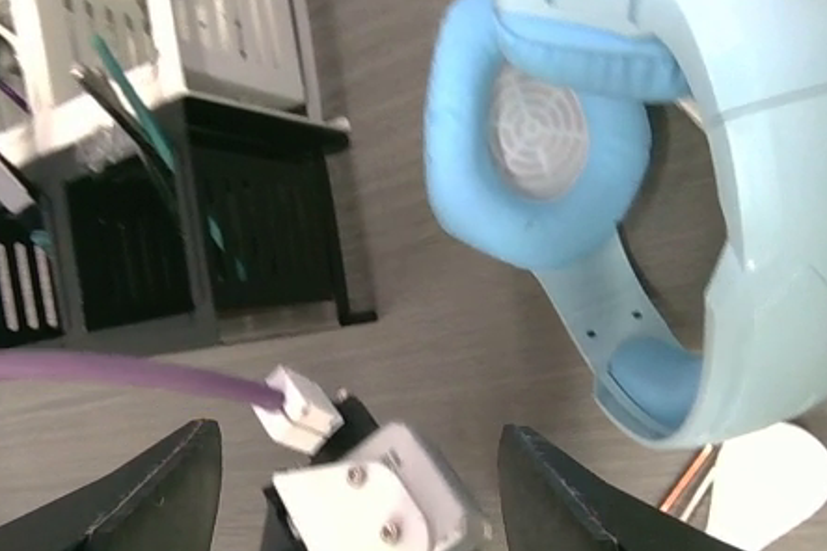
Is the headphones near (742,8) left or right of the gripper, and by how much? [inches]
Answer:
Probably 3.4 inches right.
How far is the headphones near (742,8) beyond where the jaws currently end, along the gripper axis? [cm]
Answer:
About 8.3 centimeters, forward only.
